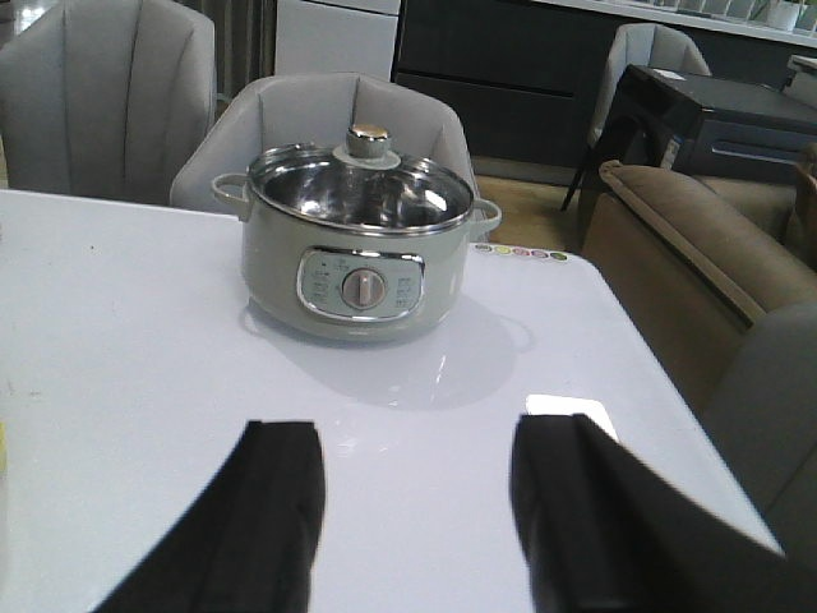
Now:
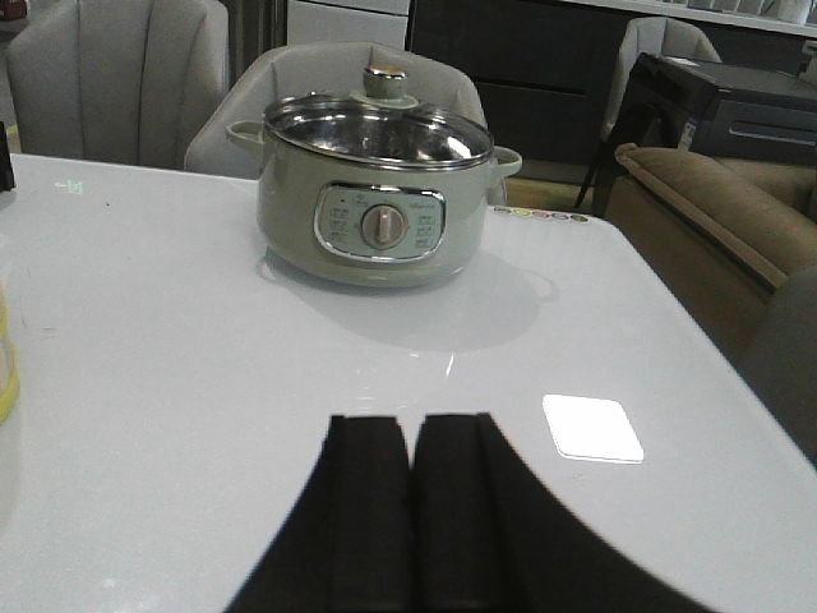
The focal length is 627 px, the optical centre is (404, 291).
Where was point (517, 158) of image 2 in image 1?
[497, 213]
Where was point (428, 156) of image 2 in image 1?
[409, 214]
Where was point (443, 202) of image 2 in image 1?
[422, 264]
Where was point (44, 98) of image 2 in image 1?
[28, 111]
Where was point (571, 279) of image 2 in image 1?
[547, 326]
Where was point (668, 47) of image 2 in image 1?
[655, 58]
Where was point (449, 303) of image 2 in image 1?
[428, 356]
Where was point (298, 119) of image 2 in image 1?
[280, 170]
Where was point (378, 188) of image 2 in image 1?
[359, 253]
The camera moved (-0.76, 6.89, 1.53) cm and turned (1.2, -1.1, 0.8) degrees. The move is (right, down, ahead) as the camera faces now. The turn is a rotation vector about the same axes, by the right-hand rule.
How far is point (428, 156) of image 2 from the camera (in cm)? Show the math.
In image 1: (409, 214)
Lens distortion: small
With the camera's turn undone = (409, 214) rotated by (-1.2, 1.1, -0.8) degrees = (420, 227)
Parallax in y = 227 - 156 = 71 px
Pixels from centre = 227 - 291 = -64 px
Depth = (focal length × move down - pixels from centre × move ahead) / parallax = (627 × 6.89 - (-64) × 1.53) / 71 = (4320.03 - (-97.92)) / 71 = 4417.95 / 71 = 62.2 cm
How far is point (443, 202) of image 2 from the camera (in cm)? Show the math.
In image 1: (422, 264)
Lens distortion: small
With the camera's turn undone = (422, 264) rotated by (-1.2, 1.1, -0.8) degrees = (434, 277)
Parallax in y = 277 - 202 = 75 px
Pixels from centre = 277 - 291 = -14 px
Depth = (focal length × move down - pixels from centre × move ahead) / parallax = (627 × 6.89 - (-14) × 1.53) / 75 = (4320.03 - (-21.42)) / 75 = 4341.45 / 75 = 57.9 cm
